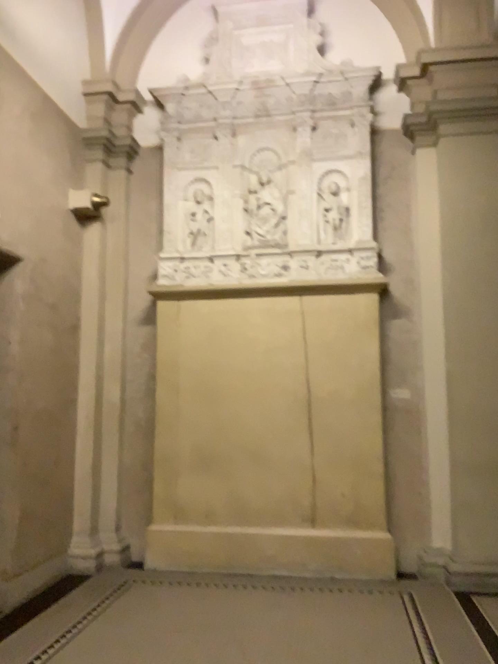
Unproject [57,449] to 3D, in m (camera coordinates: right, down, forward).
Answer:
(-1.71, 1.05, 4.97)

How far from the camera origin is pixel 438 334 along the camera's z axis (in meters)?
4.97

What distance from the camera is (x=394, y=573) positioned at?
496cm

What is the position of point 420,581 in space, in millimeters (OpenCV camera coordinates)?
(1435, 2116, 4715)

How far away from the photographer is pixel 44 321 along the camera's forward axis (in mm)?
4797

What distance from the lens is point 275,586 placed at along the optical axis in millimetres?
4629

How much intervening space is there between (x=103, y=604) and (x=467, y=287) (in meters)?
3.90

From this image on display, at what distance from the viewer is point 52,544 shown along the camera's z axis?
4.78m

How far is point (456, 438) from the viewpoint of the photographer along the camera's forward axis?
4824mm

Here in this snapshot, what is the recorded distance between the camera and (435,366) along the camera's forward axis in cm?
498

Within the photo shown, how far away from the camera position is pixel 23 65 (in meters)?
4.51

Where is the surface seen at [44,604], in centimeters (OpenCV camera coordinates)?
(-157, 209, 426)

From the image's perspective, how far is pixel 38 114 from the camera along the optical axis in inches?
189

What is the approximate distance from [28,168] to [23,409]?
1.97 metres
